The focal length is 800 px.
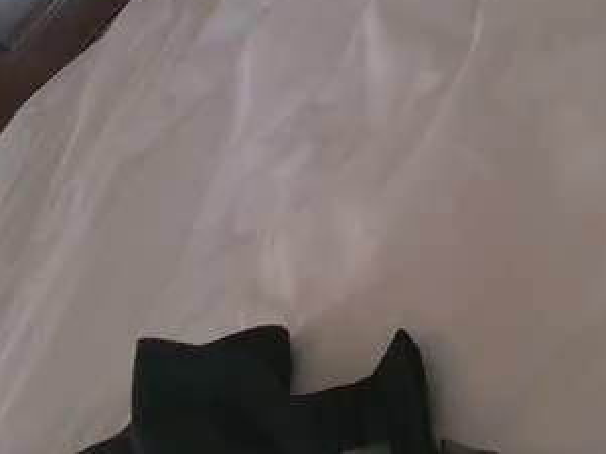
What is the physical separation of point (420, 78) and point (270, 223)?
0.11m

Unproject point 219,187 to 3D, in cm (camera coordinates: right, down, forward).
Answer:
(-5.0, -2.4, 50.0)

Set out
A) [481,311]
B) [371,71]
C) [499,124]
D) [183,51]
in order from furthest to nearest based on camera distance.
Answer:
[183,51] > [371,71] > [499,124] > [481,311]

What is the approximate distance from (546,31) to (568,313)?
0.14 m

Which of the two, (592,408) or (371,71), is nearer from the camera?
(592,408)

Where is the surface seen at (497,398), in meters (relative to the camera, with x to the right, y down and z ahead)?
(0.052, 0.046, 0.208)

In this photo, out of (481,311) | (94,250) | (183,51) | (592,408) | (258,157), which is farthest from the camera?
(183,51)

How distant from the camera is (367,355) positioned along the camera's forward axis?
26.2 cm

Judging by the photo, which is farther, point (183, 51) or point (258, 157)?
point (183, 51)

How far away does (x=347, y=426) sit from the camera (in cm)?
24.2

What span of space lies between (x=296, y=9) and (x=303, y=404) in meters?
0.40

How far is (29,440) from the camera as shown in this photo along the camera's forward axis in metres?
0.46

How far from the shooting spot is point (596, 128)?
241 millimetres

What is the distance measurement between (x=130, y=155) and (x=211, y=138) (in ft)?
0.45

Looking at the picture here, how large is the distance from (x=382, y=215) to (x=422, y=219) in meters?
0.03

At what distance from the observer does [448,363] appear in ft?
0.76

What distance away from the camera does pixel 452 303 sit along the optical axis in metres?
0.24

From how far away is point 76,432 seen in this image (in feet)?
1.41

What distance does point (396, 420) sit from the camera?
8.91 inches

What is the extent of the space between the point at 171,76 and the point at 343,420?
22.13 inches

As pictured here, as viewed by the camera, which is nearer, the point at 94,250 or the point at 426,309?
the point at 426,309

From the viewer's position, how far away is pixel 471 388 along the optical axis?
0.22 metres

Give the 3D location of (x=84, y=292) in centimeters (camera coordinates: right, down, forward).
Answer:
(-14.3, 4.4, 53.8)
